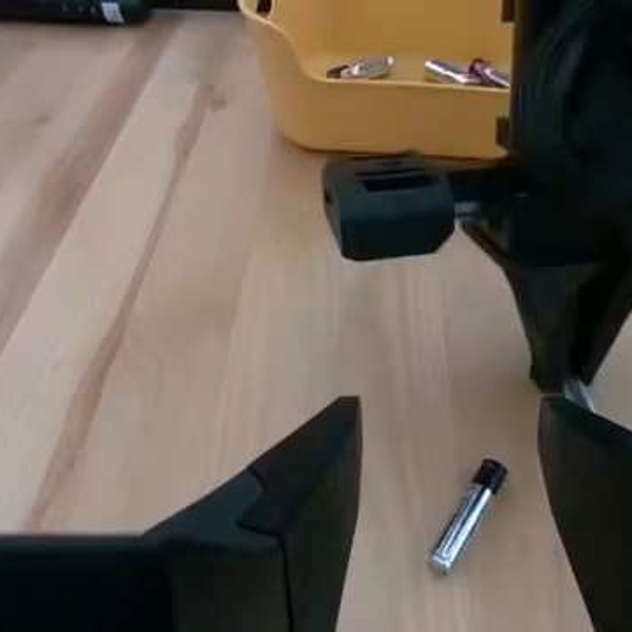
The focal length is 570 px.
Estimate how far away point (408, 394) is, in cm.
23.0
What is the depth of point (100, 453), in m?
0.206
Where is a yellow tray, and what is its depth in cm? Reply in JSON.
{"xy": [399, 113], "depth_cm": 30.5}
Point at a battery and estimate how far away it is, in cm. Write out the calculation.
Location: (488, 480)
Opposite edges: (437, 570), (497, 464)
Size in pixels = √((497 − 437)² + (570 − 464)²) = 122 px
Physical size ≈ 4.2 cm
Distance from the camera = focal length × physical size / size in pixels = 570 × 4.2 / 122 = 19.6 cm
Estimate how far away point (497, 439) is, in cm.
21.8
